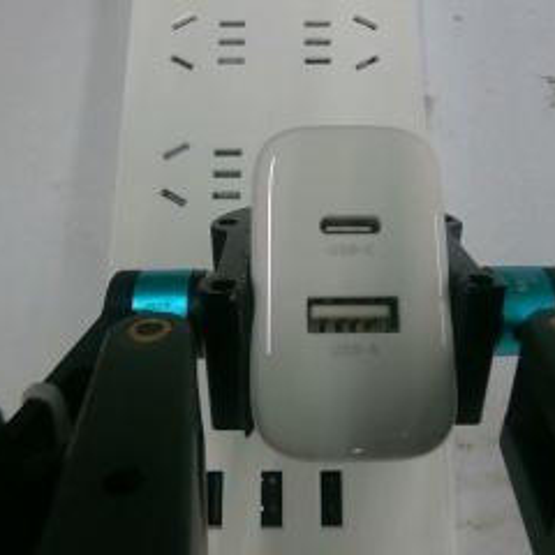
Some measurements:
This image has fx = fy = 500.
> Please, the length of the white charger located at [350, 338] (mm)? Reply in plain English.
The length of the white charger located at [350, 338] is about 60 mm.
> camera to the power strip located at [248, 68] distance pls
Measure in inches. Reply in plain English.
The range from the camera to the power strip located at [248, 68] is 5.8 in.
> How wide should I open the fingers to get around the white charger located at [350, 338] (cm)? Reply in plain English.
The span of the white charger located at [350, 338] from edge to edge is 3.3 cm.
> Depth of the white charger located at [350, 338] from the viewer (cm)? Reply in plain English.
The z-distance from the camera to the white charger located at [350, 338] is 8.5 cm.
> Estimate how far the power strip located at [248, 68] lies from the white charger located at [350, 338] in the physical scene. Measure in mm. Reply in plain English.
Between the white charger located at [350, 338] and the power strip located at [248, 68], the distance is 97 mm.
